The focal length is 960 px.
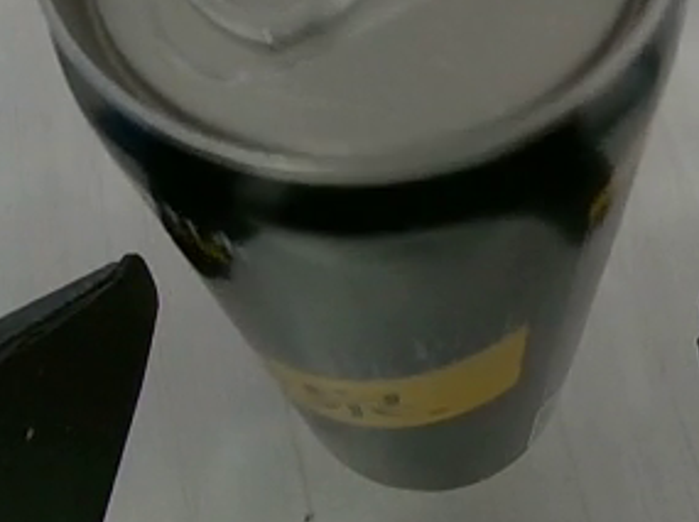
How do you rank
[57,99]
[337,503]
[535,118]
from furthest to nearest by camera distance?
[57,99] → [337,503] → [535,118]

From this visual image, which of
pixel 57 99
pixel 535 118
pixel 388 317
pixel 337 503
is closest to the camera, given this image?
pixel 535 118

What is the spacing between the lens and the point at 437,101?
7.0 cm

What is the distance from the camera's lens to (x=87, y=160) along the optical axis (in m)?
0.237

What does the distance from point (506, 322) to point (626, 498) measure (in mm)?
115

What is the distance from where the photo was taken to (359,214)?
0.238ft

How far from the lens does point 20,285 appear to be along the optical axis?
0.226 m

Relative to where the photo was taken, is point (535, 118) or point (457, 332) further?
point (457, 332)

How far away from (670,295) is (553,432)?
4.2 centimetres

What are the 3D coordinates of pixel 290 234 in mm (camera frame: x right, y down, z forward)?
(-4, -2, 76)

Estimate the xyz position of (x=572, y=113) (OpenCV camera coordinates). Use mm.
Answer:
(17, -11, 69)

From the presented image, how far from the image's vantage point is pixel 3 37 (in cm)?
25.1

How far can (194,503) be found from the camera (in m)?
0.206

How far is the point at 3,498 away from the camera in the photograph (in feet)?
0.362

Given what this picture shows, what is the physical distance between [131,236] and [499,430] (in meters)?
0.110

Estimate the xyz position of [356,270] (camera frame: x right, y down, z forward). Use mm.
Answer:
(1, 1, 81)

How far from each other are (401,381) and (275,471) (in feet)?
0.335

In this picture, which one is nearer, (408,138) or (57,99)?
(408,138)

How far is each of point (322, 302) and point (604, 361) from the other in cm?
13.5

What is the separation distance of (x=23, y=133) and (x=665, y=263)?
0.513 feet

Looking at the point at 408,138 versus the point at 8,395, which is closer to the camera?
the point at 408,138

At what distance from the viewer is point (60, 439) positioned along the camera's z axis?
12.3 cm

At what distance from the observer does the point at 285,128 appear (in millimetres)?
71
